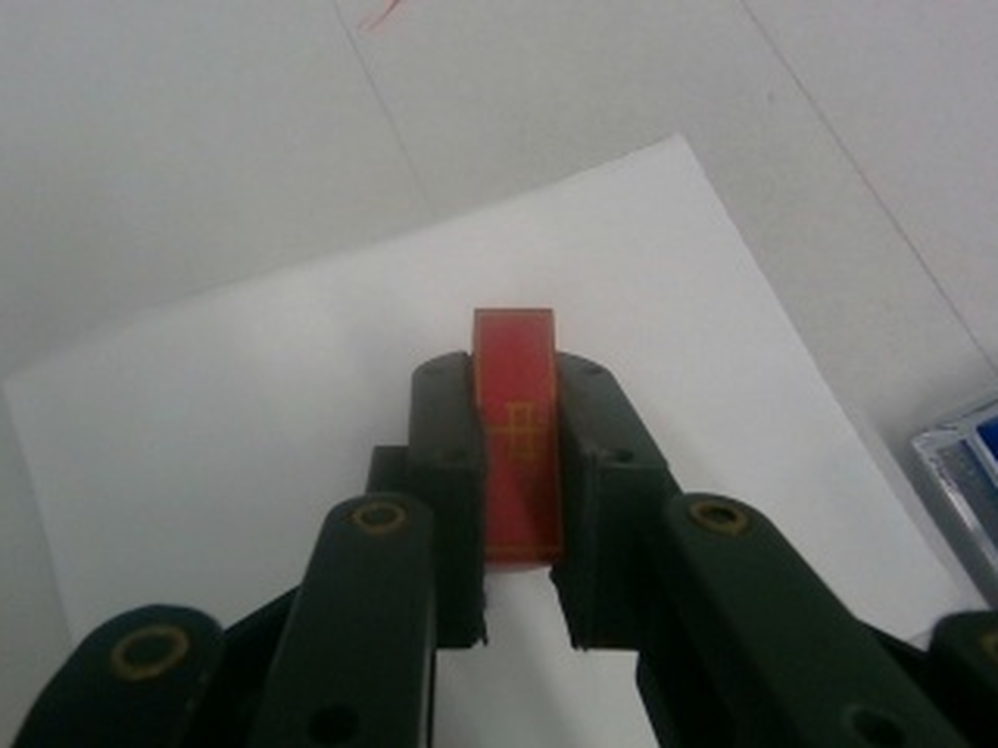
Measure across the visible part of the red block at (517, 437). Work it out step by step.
Actual size ≈ 3.5 cm
Edge pixels: (513, 309), (521, 561)
Apparent size = √((521 - 513)² + (561 - 309)²) = 252 px
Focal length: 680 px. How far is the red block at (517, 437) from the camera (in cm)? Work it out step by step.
Distance from the camera = focal length · actual size / apparent size = 680 · 3.5 / 252 = 9.4 cm
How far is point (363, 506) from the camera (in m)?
0.07
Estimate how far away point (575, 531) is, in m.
0.08
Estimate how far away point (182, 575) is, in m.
0.12
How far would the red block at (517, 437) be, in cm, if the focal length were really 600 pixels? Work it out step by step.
Distance from the camera = focal length · actual size / apparent size = 600 · 3.5 / 252 = 8.3 cm
